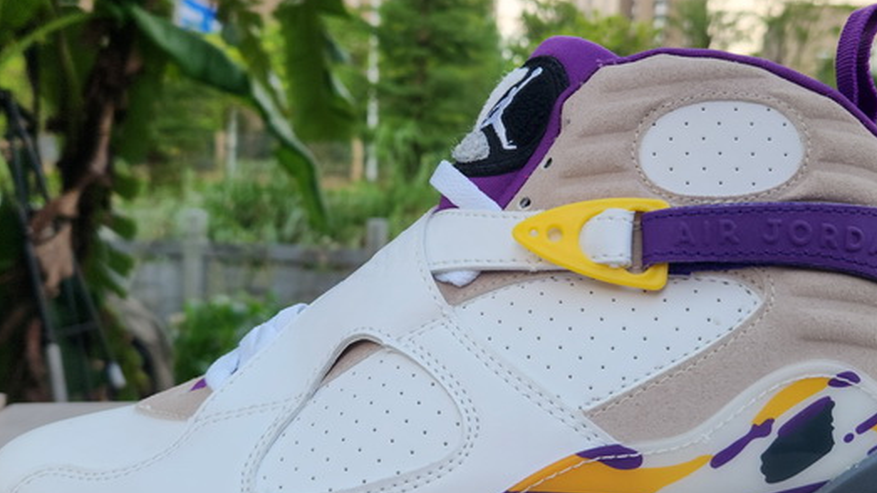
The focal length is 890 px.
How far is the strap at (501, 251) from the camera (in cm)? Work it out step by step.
Edges: (423, 241), (632, 241)
Real span: about 5.8 cm
Span in pixels = 632 - 423 = 209 px
Distance = focal length * real span / span in pixels = 890 * 5.8 / 209 = 24.7 cm
